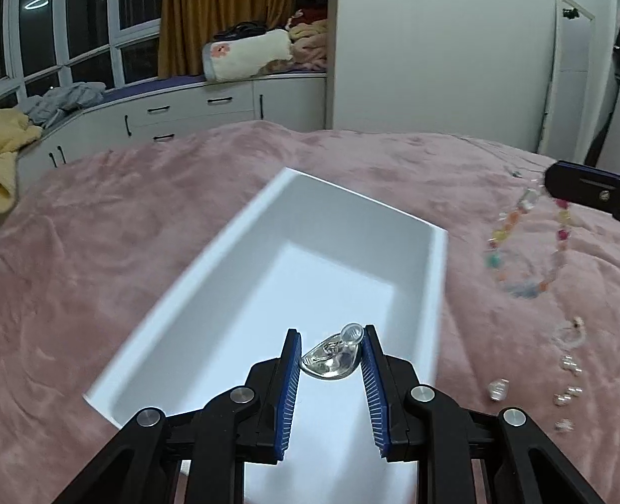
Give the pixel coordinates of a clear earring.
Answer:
(334, 355)

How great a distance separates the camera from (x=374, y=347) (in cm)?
10.3

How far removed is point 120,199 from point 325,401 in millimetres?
533

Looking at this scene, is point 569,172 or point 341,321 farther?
point 341,321

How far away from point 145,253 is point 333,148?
46.3 centimetres

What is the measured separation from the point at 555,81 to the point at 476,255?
61.48 inches

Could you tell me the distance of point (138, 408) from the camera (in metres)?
0.16

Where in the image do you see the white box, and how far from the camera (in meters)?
[203,295], 0.211 meters

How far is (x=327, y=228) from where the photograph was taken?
354 millimetres

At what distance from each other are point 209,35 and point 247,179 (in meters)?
1.74

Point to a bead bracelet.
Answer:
(525, 242)

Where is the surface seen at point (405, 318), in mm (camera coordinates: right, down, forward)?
(92, 65, 285)

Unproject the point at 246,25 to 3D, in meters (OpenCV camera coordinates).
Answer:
(-0.336, -1.150, 1.230)

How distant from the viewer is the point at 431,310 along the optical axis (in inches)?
8.73

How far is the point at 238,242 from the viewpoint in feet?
0.80

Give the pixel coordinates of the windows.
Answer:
[47,15]

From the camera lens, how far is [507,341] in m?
0.30

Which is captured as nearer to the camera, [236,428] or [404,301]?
[236,428]

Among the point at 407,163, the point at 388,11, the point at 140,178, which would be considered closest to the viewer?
the point at 140,178

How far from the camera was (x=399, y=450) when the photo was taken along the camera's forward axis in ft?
0.19

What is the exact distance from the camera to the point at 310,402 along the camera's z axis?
0.25 meters

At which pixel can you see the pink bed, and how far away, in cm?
(72, 265), 39.6 cm
